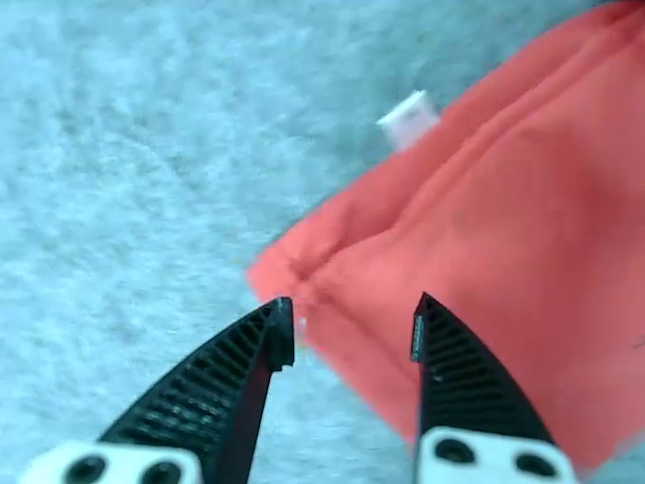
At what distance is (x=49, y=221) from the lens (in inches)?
6.05

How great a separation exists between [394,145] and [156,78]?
0.076 meters

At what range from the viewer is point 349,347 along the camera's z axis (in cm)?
16.8

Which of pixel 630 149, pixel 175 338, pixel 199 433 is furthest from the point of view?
pixel 175 338

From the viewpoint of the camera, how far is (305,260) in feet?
0.508

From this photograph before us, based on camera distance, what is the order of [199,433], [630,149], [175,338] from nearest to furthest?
[199,433] → [630,149] → [175,338]

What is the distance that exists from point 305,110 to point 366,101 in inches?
0.74

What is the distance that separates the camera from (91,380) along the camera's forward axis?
0.576 ft

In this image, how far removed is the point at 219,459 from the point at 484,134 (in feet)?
0.377

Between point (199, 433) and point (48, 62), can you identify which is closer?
point (199, 433)

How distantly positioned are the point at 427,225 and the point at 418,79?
45 mm

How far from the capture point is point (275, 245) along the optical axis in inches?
6.16

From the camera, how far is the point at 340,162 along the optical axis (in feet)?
0.483

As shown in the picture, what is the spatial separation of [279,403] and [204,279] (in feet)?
0.194

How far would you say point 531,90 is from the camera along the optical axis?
13.7cm

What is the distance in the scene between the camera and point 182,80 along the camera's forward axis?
0.139 metres

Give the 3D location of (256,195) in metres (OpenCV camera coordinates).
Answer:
(-0.018, -0.014, 0.150)

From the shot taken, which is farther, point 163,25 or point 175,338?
point 175,338

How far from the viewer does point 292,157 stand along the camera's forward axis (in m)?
0.146

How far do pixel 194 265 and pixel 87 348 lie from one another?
2.13 inches

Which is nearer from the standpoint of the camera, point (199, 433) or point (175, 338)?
point (199, 433)

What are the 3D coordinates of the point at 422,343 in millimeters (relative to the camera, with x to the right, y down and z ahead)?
(26, 25, 108)

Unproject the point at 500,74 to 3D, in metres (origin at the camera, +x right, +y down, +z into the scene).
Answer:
(0.056, -0.048, 0.137)
